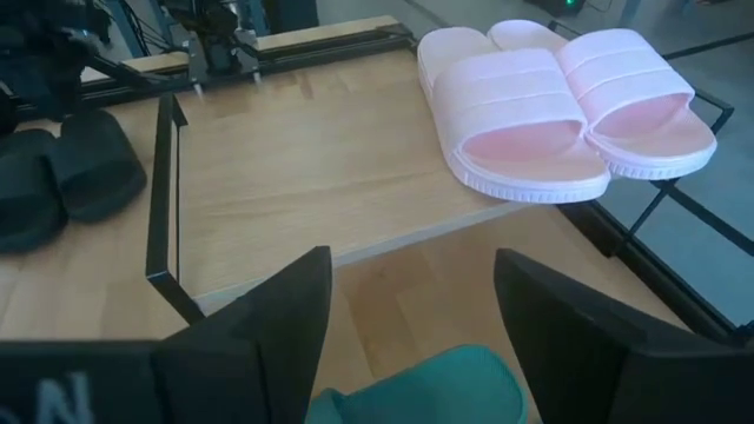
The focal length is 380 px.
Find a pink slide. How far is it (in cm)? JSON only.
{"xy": [507, 111], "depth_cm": 26.6}
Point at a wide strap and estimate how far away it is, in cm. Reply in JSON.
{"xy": [621, 75], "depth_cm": 28.2}
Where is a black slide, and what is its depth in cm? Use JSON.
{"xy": [98, 170], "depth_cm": 47.8}
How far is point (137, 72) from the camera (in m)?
0.674
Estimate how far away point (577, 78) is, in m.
0.290
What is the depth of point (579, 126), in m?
0.272
